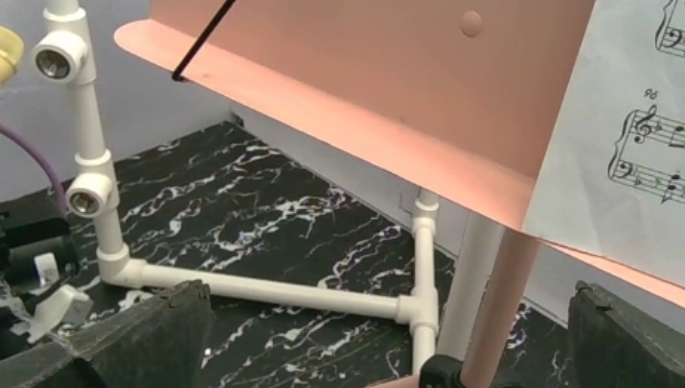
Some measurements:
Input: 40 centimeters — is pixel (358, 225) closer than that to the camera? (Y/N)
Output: N.
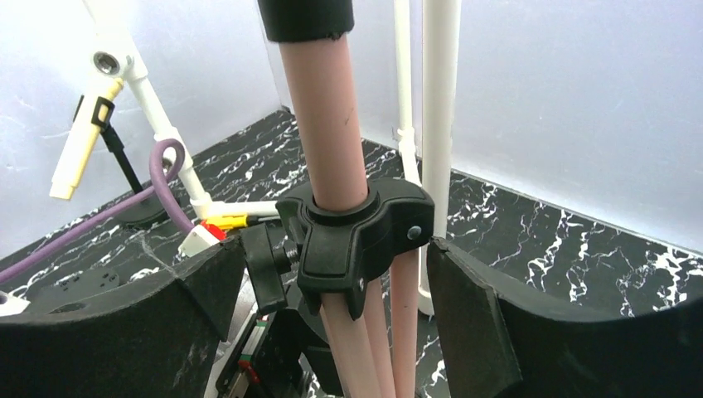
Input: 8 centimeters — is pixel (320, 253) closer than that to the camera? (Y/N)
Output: N.
